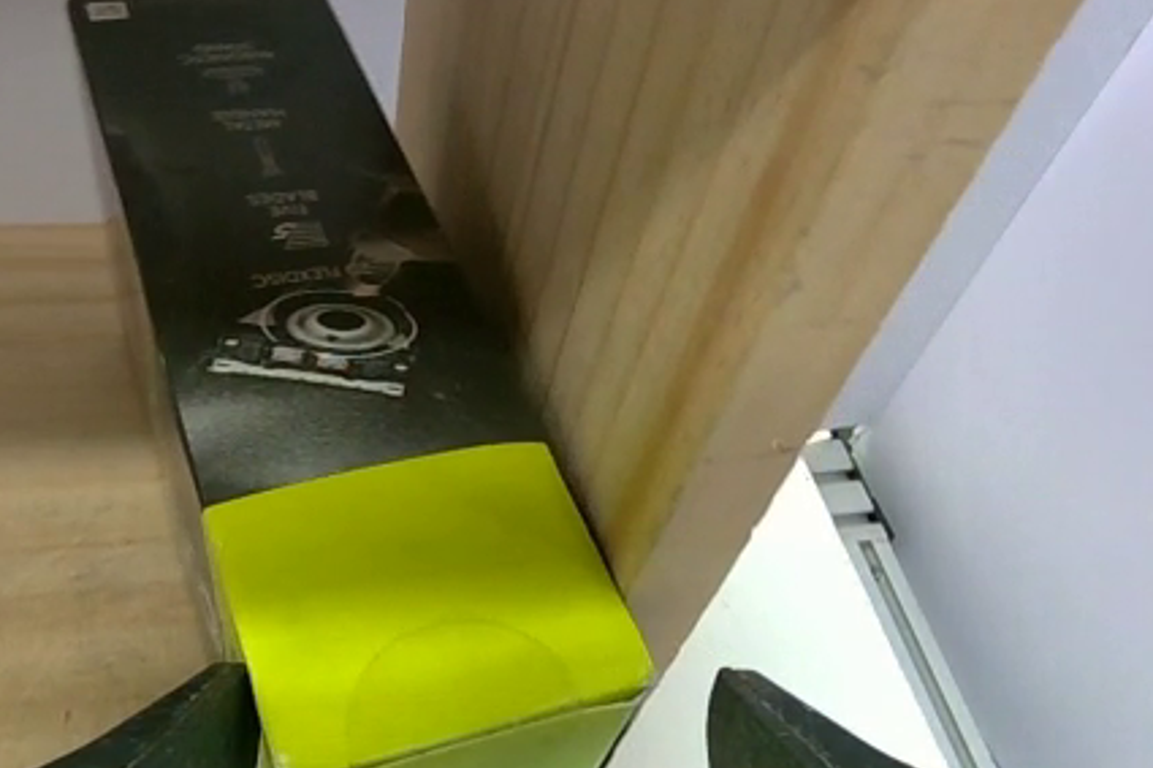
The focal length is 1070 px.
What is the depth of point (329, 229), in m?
0.19
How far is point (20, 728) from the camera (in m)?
0.23
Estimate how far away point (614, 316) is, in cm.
14.7
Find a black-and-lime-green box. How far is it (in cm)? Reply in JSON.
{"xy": [402, 576], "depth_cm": 14.7}
